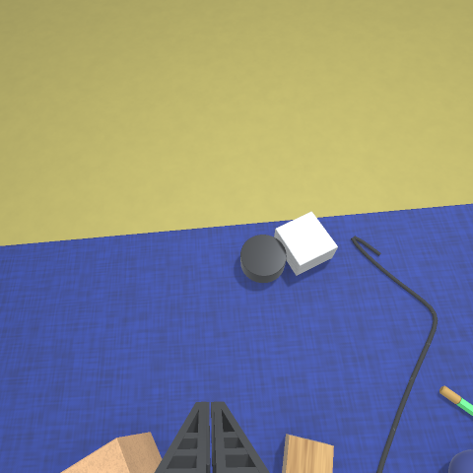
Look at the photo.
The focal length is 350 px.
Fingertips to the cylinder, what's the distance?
23.3 centimetres.
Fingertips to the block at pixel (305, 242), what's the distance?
24.5 centimetres.
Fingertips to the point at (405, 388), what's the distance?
25.4 centimetres.
